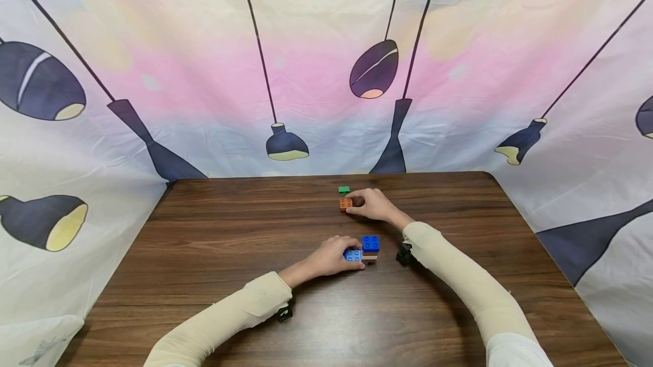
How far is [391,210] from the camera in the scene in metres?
0.548

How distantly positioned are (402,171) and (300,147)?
0.333m

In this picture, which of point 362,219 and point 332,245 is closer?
point 332,245

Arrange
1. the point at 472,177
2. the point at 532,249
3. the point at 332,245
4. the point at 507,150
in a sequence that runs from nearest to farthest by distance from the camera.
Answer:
the point at 332,245 < the point at 532,249 < the point at 507,150 < the point at 472,177

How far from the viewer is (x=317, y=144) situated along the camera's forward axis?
636 mm

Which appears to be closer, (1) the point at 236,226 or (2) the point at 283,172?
(1) the point at 236,226

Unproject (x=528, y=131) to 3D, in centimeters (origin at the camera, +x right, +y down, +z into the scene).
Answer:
(46.4, -13.5, 57.2)

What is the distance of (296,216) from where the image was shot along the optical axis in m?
0.642

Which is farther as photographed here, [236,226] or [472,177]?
[472,177]

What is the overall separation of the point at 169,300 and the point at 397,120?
0.668 m

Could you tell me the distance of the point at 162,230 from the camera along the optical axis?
616 millimetres

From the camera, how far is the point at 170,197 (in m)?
0.692

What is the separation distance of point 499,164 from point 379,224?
396 mm

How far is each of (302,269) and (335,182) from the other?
33.9 cm

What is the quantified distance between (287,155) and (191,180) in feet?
1.120

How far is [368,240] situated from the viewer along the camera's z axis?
0.486 m

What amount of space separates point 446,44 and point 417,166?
365 mm

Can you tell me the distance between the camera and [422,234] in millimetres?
474

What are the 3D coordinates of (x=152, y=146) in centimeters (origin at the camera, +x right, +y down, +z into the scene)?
(-44.8, -10.0, 59.1)

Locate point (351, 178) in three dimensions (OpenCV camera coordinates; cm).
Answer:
(5.3, -1.4, 75.1)

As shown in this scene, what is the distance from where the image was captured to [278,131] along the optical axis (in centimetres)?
58.6

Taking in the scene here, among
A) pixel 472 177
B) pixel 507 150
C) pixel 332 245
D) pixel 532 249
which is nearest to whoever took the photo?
pixel 332 245

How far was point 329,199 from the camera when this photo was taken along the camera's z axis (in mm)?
682
